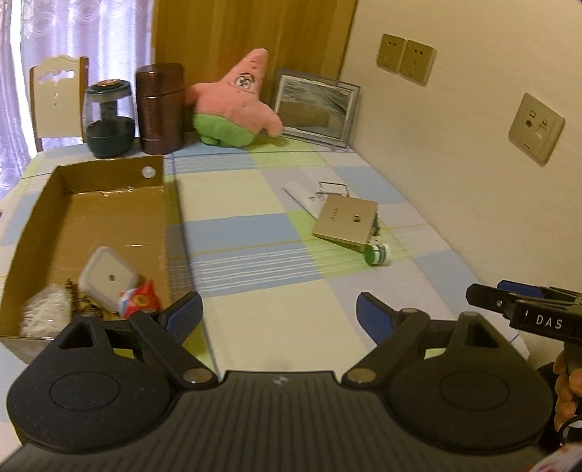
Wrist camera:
the spot at (191, 109) depth estimate ... 22.5 in
nearer to lens (the white bag located at (46, 314) / the spot at (467, 161)) ... the white bag located at (46, 314)
sensor-to-flat tan box located at (346, 224) distance ... 17.2 in
closer one (the spot at (218, 366), the green-and-white bottle located at (378, 254)) ... the spot at (218, 366)
the red toy located at (140, 301) observed depth ... 9.3 in
viewer distance to the white tube located at (301, 194) ... 19.8 in
camera-to-open cardboard box located at (125, 218) distance ... 15.4 in
the pink star plush located at (235, 99) observed depth ... 20.9 in
